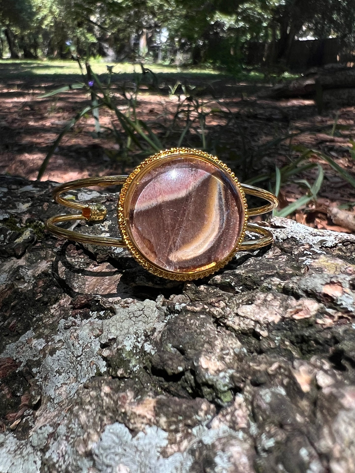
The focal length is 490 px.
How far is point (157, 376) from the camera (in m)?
0.111
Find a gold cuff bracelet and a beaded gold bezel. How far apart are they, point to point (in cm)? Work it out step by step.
Gold cuff bracelet: pixel (174, 214), depth: about 13.2 cm
Beaded gold bezel: pixel (125, 224), depth: about 13.3 cm
Difference across the image: about 1.3 cm
Depth difference = 13.3 - 13.2 = 0.1 cm
Total distance = sqrt(difference across the image^2 + depth difference^2) = sqrt(1.3^2 + 0.1^2) = 1.3 cm
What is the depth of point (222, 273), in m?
0.134
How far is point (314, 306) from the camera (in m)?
0.117
